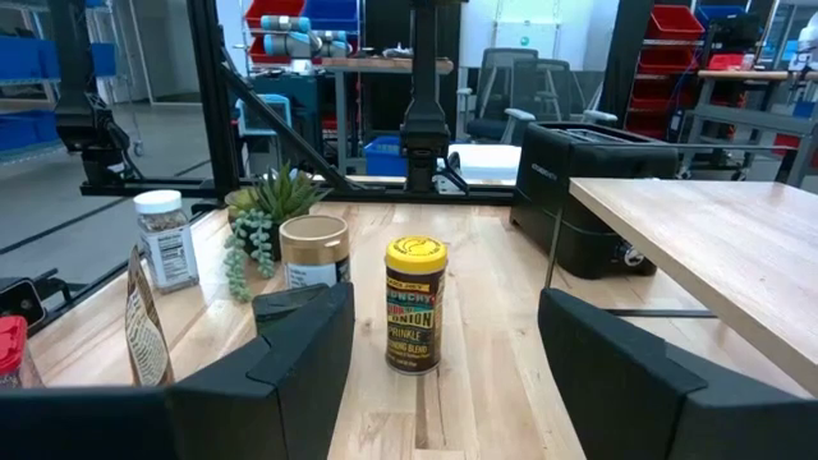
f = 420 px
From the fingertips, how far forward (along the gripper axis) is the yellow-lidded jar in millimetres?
189 millimeters or so.
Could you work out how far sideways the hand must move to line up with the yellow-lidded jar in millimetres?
It comes to 7 millimeters to the left.
